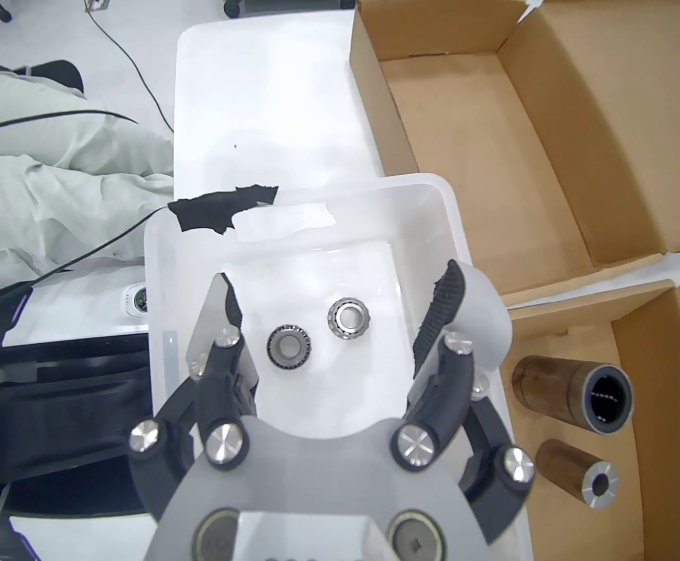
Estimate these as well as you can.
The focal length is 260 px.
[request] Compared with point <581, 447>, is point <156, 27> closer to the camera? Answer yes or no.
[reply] no
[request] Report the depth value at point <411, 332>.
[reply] approximately 0.236 m
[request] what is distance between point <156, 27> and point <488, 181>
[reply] approximately 1.565 m
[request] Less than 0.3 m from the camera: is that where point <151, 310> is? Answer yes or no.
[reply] yes
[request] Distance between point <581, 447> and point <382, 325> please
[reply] approximately 0.225 m
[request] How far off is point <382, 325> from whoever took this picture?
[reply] approximately 0.237 m
